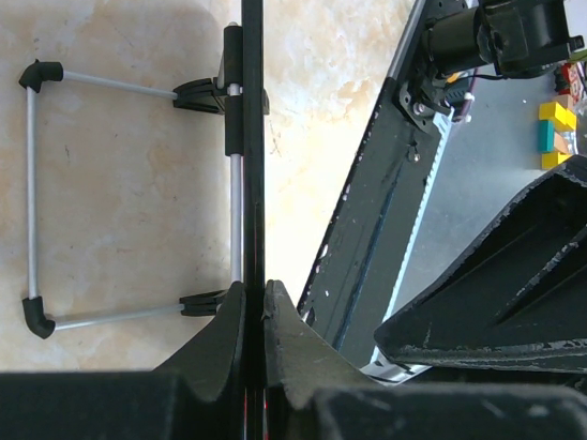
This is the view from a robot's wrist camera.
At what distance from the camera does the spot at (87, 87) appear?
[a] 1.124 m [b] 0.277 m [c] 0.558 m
b

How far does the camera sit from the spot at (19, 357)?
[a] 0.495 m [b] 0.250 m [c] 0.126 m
b

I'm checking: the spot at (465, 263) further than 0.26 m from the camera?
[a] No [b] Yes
a

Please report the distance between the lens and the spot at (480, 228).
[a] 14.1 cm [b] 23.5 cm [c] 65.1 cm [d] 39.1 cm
c

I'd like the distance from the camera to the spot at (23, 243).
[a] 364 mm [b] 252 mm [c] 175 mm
b

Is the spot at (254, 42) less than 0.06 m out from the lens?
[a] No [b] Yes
a

